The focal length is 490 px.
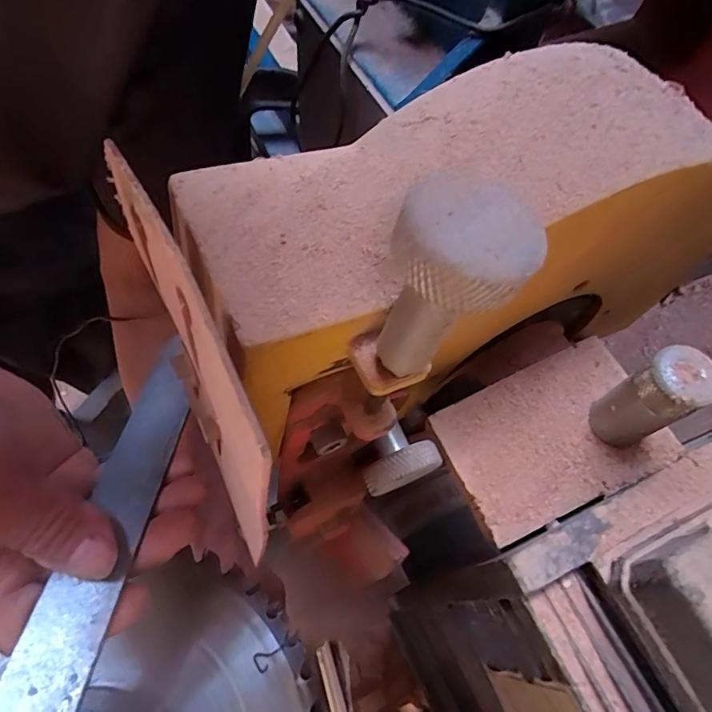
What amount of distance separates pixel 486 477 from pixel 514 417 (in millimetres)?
26

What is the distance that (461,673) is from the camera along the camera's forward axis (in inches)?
14.52

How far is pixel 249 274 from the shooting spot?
128 mm

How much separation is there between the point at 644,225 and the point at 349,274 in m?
0.220

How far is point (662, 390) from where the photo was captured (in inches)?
5.91

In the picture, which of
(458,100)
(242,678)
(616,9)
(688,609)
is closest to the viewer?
(688,609)

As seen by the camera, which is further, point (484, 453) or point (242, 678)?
point (242, 678)

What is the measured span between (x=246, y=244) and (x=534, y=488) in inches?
5.32

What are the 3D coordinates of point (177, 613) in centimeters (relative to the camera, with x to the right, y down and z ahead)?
(-10.6, 15.3, 29.1)

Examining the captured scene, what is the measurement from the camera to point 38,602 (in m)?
0.201

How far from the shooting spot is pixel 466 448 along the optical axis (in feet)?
0.626

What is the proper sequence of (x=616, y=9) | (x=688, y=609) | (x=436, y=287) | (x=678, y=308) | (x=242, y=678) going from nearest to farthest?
(x=436, y=287)
(x=688, y=609)
(x=242, y=678)
(x=616, y=9)
(x=678, y=308)

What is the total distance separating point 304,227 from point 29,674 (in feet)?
0.654

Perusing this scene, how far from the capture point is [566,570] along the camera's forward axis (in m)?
0.162

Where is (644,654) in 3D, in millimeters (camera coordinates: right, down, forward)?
(88, 92, 150)

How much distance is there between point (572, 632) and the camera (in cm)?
15.9

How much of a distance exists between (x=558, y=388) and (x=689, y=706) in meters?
0.104

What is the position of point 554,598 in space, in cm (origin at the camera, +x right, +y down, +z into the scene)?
(6.6, 8.0, 16.3)

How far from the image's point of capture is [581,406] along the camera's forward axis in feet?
0.629

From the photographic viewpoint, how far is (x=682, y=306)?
1.745 metres

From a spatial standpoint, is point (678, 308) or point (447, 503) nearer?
point (447, 503)

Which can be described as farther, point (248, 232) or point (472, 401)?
point (472, 401)

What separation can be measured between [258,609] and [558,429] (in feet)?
0.692
